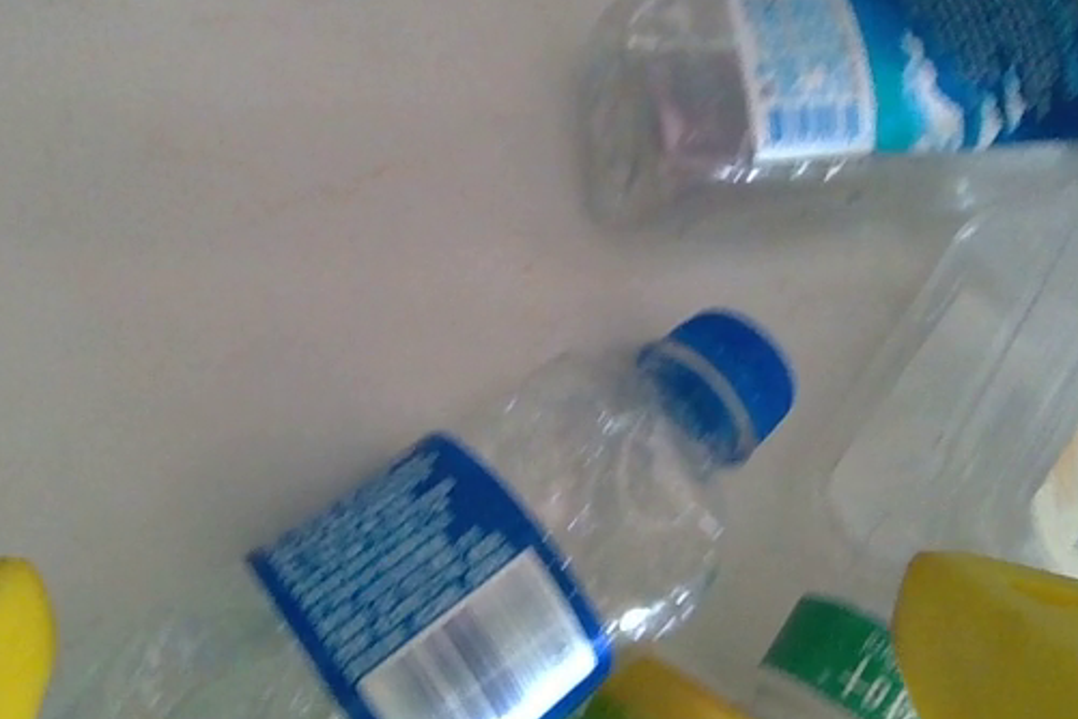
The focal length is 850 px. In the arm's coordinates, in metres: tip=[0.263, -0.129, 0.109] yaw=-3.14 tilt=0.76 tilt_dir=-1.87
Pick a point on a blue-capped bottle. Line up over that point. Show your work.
Blue-capped bottle: pixel (386, 653)
Where the gripper would land: (402, 578)
Gap right in the picture ≈ -0.002 m
Gap up in the picture ≈ -0.010 m
Picture right, in the arm's axes = (cos(yaw), sin(yaw)) = (cos(-3.14), sin(-3.14)) = (-1.000, -0.002)
Picture up, in the arm's axes = (-sin(yaw), cos(yaw)) = (0.002, -1.000)
Move = gap right × picture right + gap up × picture up = -0.002 × (-1.000, -0.002) + (-0.010) × (0.002, -1.000) = (0.002, 0.010) m
Goal = tip + move = (0.263, -0.129) + (0.002, 0.010) = (0.265, -0.119) m
Distance to move = √(0.002² + 0.010²) = 0.010 m
Lined up before moving (within 0.02 m)? 0.010 < 0.02, so yes
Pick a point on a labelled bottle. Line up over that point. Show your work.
Labelled bottle: pixel (945, 93)
Where the gripper would land: (402, 578)
Gap right in the picture ≈ 0.118 m
Gap up in the picture ≈ 0.097 m
Picture right, in the arm's axes = (cos(yaw), sin(yaw)) = (cos(-3.14), sin(-3.14)) = (-1.000, -0.002)
Picture up, in the arm's axes = (-sin(yaw), cos(yaw)) = (0.002, -1.000)
Move = gap right × picture right + gap up × picture up = 0.118 × (-1.000, -0.002) + 0.097 × (0.002, -1.000) = (-0.118, -0.097) m
Goal = tip + move = (0.263, -0.129) + (-0.118, -0.097) = (0.145, -0.226) m
Distance to move = √((-0.118)² + (-0.097)²) = 0.153 m
Lined up before moving (within 0.02 m)? 0.153 ≥ 0.02, so no
